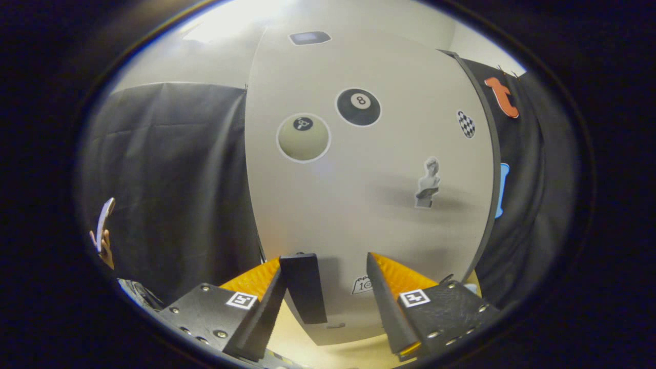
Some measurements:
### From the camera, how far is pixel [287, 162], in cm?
12

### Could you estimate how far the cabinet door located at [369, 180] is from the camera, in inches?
5

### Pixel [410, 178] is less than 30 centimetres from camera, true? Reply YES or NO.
YES

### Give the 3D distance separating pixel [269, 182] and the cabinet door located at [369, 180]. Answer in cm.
7

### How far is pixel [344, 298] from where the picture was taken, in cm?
13

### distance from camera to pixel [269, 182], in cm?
12

